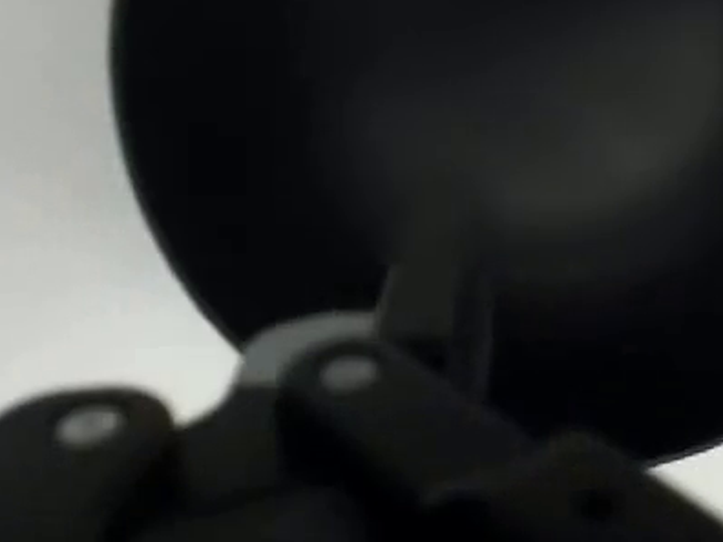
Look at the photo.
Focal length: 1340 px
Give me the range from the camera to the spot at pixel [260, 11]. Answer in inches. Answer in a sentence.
The spot at pixel [260, 11] appears at a camera distance of 12.1 in.
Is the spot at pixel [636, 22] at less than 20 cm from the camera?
nope
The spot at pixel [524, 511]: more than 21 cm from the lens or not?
nope
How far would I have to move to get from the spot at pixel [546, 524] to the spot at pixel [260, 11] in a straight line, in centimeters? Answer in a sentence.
Between the spot at pixel [546, 524] and the spot at pixel [260, 11], the distance is 23.5 cm.
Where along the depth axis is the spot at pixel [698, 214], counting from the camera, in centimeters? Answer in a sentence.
Looking through the camera, the spot at pixel [698, 214] is about 31.1 cm away.
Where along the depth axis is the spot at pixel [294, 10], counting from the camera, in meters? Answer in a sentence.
Looking through the camera, the spot at pixel [294, 10] is about 0.312 m away.
